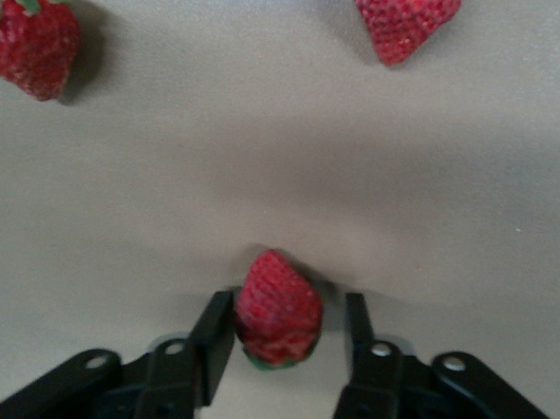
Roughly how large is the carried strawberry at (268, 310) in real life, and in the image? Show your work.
Real span: about 3.2 cm
Endpoints: (243, 285), (309, 351)
Apparent span = sqrt((309 - 243)^2 + (351 - 285)^2) = 93 px
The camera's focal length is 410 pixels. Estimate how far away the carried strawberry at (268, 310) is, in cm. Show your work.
Distance from the camera = focal length * real span / apparent span = 410 * 3.2 / 93 = 14.1 cm
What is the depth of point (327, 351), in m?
0.16
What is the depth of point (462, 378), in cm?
10.2
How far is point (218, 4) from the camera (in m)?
0.13
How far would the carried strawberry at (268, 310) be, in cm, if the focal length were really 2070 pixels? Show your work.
Distance from the camera = focal length * real span / apparent span = 2070 * 3.2 / 93 = 71.2 cm
